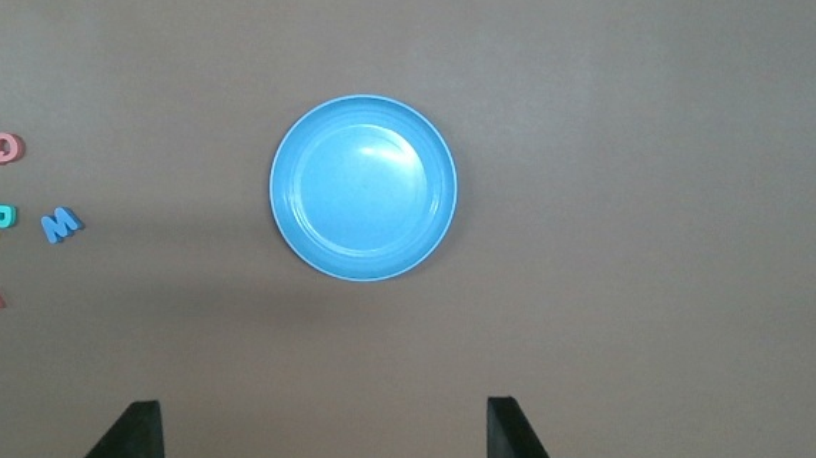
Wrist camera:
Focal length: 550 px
Prompt: To pick up the blue plate at (361, 187), how wide is it across?
Response: 199 millimetres.

Prompt: If I'm looking through this camera, how far away is the blue plate at (361, 187)?
Response: 603 millimetres.

